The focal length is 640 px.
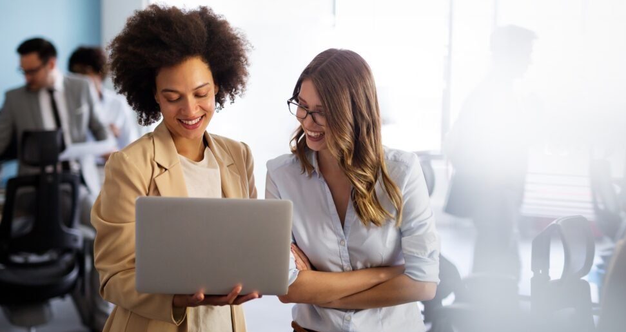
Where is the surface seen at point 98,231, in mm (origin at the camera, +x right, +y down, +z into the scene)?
(-503, 154, 1511)

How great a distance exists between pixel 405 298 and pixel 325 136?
1.49 feet

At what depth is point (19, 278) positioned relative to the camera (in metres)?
3.23

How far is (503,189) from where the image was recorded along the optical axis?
8.52 ft

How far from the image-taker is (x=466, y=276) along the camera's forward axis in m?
2.68

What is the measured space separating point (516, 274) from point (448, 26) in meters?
1.07

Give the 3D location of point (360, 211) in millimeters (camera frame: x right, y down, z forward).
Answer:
(119, 115, 1606)

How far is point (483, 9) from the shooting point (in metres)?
2.57

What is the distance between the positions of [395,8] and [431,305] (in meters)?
1.28

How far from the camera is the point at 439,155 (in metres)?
2.67

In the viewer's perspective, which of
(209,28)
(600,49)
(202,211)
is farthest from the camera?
(600,49)

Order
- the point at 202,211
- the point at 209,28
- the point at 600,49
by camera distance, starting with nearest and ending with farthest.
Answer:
the point at 202,211, the point at 209,28, the point at 600,49

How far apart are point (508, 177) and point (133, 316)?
5.35ft

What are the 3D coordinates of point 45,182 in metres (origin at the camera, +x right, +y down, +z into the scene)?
(-1.32, 0.08, 3.18)

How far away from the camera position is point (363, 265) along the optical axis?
65.2 inches

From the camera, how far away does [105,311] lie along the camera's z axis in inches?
148

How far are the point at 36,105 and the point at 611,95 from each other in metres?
2.93

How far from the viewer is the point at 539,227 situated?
2.56 meters

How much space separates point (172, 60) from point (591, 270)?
1833 millimetres

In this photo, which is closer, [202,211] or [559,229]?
[202,211]

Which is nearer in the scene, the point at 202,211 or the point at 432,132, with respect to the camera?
the point at 202,211

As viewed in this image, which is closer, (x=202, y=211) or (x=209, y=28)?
(x=202, y=211)

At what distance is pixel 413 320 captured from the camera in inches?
67.6
